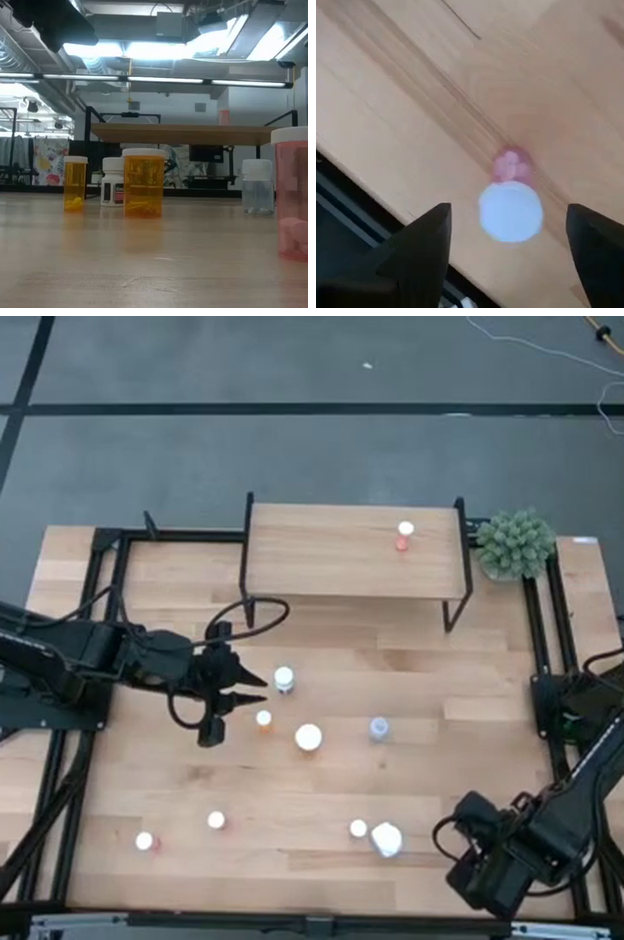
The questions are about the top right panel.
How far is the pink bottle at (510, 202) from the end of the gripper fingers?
0.013 metres

